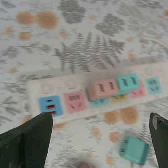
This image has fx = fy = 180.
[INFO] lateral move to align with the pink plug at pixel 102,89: 0.004 metres to the right
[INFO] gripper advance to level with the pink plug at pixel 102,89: 0.109 metres
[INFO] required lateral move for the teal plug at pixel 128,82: Right
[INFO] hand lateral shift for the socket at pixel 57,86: 0.072 metres to the left
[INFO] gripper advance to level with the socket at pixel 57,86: 0.126 metres
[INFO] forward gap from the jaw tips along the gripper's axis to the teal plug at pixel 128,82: 0.130 metres
